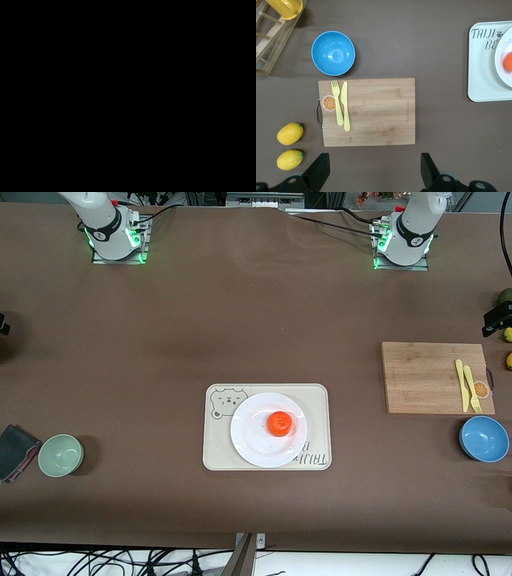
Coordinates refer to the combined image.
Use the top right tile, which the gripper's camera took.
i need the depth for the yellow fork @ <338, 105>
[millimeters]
Depth: 534 mm.
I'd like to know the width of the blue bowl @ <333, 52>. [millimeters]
It measures about 136 mm.
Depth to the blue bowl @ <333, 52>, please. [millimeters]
It's roughly 515 mm from the lens.
